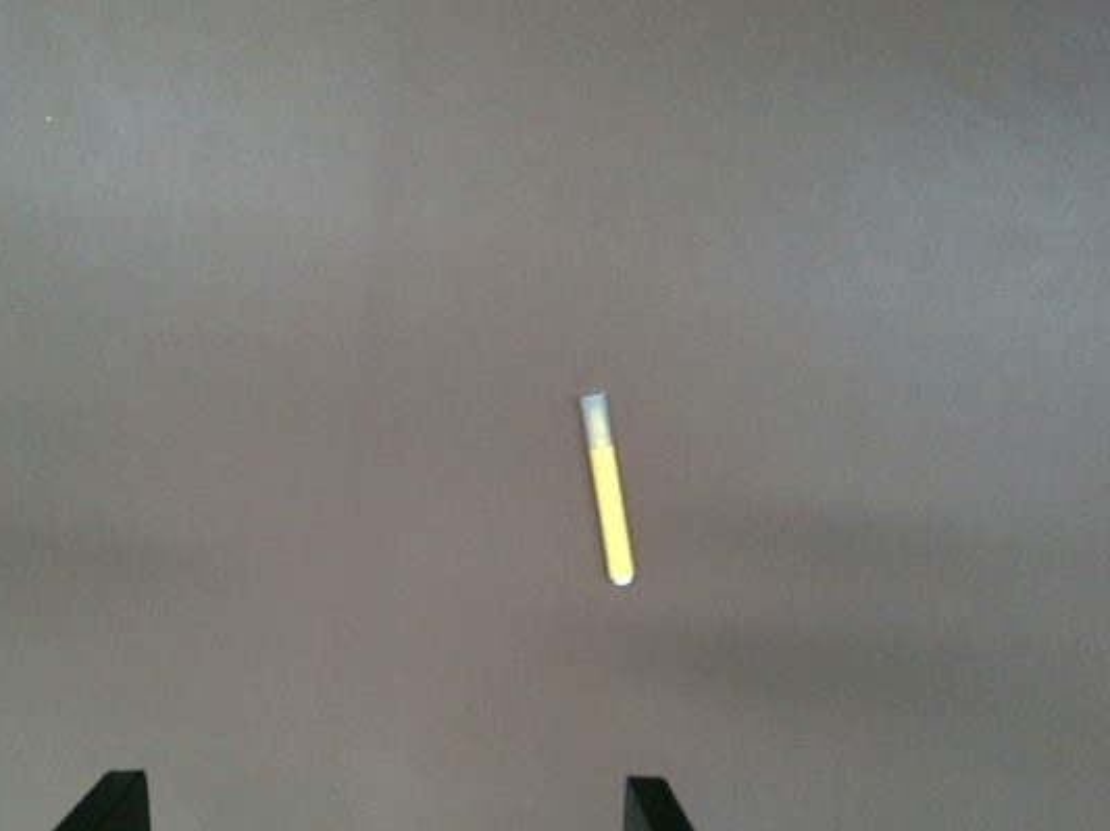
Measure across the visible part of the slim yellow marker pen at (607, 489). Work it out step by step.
Real size ≈ 13.3 cm
Edge pixels: (592, 394), (623, 583)
Apparent size = √((623 − 592)² + (583 − 394)²) = 192 px
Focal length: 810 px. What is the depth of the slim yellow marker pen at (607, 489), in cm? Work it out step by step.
Distance = focal length × real size ÷ apparent size = 810 × 13.3 ÷ 192 = 56.1 cm
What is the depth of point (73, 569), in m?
0.593
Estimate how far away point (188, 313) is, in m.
0.541
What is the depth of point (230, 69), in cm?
50.2
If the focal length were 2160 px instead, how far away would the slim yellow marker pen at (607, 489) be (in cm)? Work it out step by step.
Distance = focal length × real size ÷ apparent size = 2160 × 13.3 ÷ 192 = 149.6 cm
